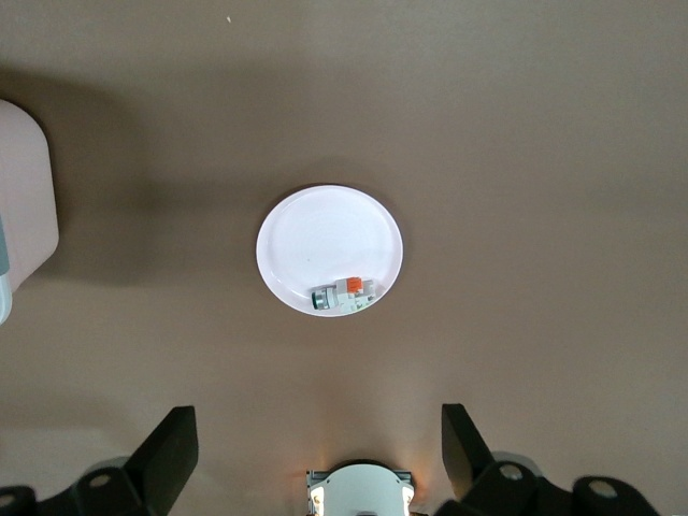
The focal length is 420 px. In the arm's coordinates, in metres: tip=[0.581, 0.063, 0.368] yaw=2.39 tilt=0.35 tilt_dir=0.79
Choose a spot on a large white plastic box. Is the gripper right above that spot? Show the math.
Large white plastic box: at (20, 209)
Spot straight below the gripper: (336, 171)
Error right in the image ~ -0.324 m
Error up in the image ~ -0.013 m
Image right, in the arm's axes = (cos(yaw), sin(yaw)) = (cos(2.39), sin(2.39)) = (-0.731, 0.683)
Image up, in the arm's axes = (-sin(yaw), cos(yaw)) = (-0.683, -0.731)
Move = error right * image right + error up * image up = -0.324 * (-0.731, 0.683) + (-0.013) * (-0.683, -0.731) = (0.246, -0.212) m
Target = tip + move = (0.581, 0.063) + (0.246, -0.212) = (0.827, -0.149) m
Length of the move = sqrt(0.246**2 + (-0.212)**2) = 0.325 m
Lined up (within 0.02 m)? 0.325 >= 0.02, so no
